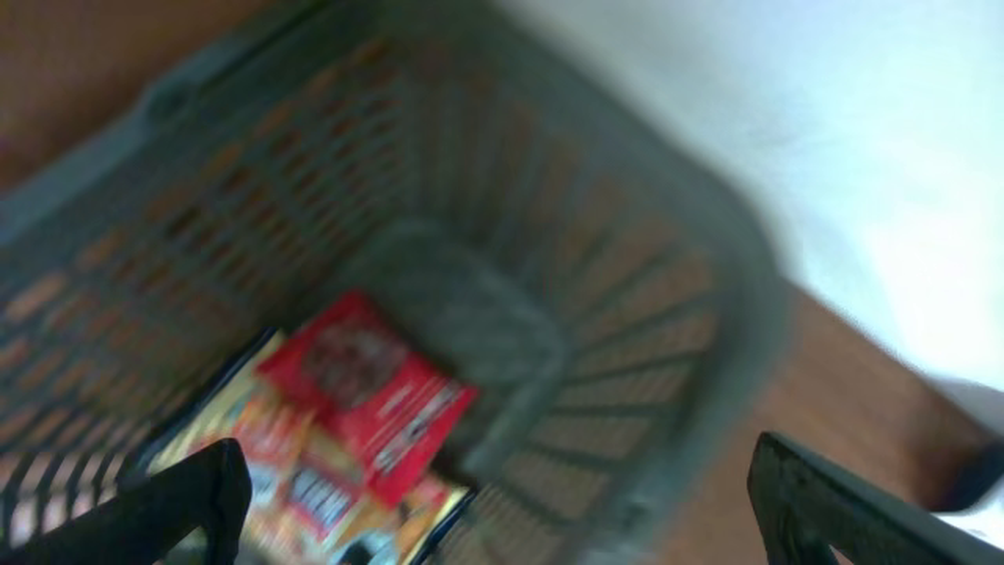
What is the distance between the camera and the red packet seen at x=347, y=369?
419 millimeters
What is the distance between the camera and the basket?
375 millimeters
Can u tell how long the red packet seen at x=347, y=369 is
152 millimeters
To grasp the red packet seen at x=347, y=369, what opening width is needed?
90 millimeters
